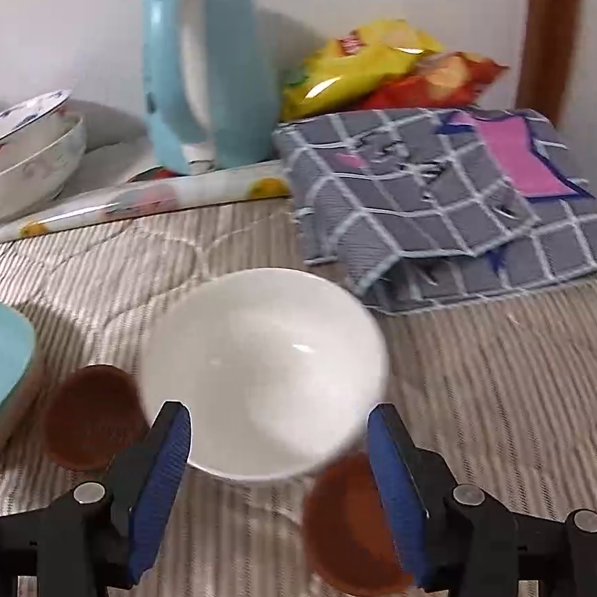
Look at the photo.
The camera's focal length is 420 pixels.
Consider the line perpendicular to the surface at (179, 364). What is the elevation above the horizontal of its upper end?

around 33 degrees

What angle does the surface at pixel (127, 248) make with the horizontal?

around 0 degrees

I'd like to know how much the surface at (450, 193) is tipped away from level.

around 21 degrees

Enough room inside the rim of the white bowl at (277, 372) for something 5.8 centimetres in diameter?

yep

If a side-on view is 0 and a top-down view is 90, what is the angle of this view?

around 49 degrees

